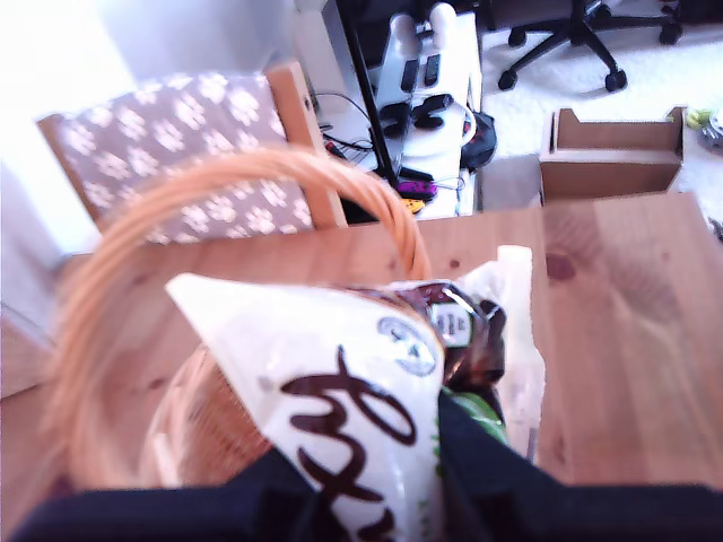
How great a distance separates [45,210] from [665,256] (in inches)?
27.93

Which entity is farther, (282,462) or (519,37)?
(519,37)

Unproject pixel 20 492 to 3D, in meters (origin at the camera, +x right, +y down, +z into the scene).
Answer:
(-0.292, 0.181, 0.427)

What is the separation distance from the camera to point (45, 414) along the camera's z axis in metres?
0.485

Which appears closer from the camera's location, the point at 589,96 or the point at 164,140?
the point at 164,140

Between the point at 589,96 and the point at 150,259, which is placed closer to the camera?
the point at 150,259

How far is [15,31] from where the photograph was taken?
0.627 m

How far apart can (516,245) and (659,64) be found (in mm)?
1882

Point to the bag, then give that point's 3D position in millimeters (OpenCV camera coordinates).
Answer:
(351, 419), at (-3, 21, 76)

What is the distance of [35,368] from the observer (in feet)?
1.650

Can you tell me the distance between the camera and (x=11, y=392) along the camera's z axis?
51.4 centimetres

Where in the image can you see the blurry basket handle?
(151, 203)

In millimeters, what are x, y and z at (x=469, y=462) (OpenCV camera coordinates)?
(17, 31, 86)

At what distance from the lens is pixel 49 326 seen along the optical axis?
20.01 inches

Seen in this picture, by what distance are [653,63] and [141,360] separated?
2.108 metres

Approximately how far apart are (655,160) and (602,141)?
7.69 inches

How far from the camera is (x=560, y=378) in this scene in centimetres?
36.7

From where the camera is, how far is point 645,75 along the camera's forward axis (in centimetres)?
188.6

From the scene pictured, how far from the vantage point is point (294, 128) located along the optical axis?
0.524m
